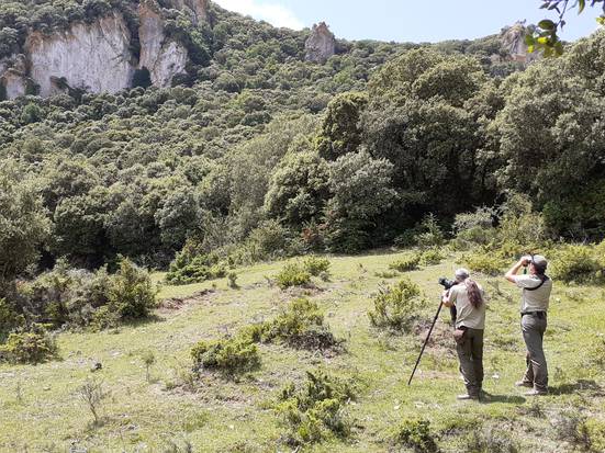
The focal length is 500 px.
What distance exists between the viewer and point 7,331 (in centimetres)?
1422

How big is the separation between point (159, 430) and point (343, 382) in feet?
9.48

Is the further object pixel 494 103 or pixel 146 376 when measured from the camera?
pixel 494 103

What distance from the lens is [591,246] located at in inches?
671

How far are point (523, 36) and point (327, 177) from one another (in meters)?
26.4

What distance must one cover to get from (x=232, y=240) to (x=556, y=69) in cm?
1989

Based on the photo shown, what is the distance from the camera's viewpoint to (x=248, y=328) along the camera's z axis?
439 inches

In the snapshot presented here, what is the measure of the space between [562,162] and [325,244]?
1138 cm

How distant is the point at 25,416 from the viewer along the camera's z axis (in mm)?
7918

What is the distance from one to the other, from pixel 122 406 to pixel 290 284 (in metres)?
8.98

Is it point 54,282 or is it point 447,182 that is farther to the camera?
point 447,182

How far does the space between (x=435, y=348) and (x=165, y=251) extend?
29871mm

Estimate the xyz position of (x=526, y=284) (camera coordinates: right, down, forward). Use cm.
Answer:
(331, 86, 759)

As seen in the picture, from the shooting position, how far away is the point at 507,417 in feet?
22.3

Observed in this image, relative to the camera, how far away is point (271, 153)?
38.4 meters

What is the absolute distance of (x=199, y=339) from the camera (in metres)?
12.0

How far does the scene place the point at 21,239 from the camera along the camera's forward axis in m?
16.4

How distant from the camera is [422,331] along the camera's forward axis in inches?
438

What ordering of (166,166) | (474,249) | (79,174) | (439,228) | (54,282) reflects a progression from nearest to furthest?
(54,282), (474,249), (439,228), (79,174), (166,166)

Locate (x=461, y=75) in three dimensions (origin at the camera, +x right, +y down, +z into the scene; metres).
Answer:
(9.66, -9.22, 31.00)

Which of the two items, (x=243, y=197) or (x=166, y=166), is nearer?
(x=243, y=197)

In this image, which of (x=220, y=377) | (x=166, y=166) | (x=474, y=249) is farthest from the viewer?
(x=166, y=166)

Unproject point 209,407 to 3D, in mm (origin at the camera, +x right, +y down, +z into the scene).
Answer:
(-1477, 2861, 7862)
